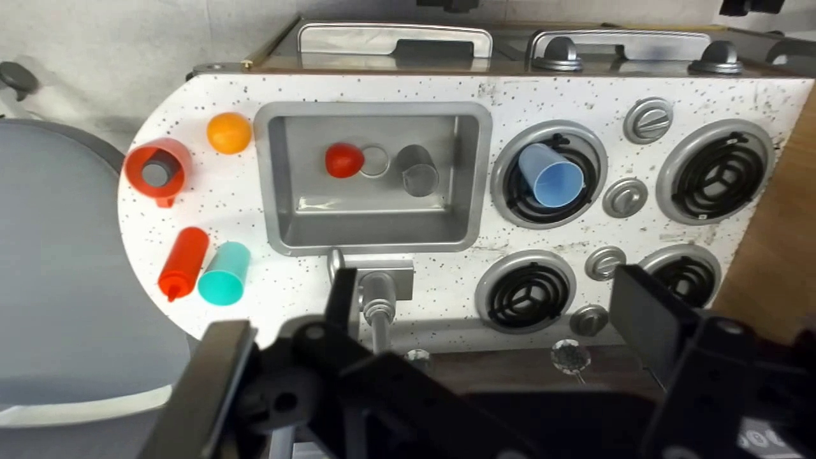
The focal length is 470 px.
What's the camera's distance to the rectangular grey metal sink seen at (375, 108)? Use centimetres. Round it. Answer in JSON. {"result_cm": 48}
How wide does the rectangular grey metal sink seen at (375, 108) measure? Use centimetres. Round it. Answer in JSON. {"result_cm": 25}
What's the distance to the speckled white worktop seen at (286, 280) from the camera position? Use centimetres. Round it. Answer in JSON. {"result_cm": 57}
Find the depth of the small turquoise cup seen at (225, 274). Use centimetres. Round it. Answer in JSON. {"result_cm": 49}
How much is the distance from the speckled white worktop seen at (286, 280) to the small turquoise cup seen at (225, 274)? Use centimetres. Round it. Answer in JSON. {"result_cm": 9}
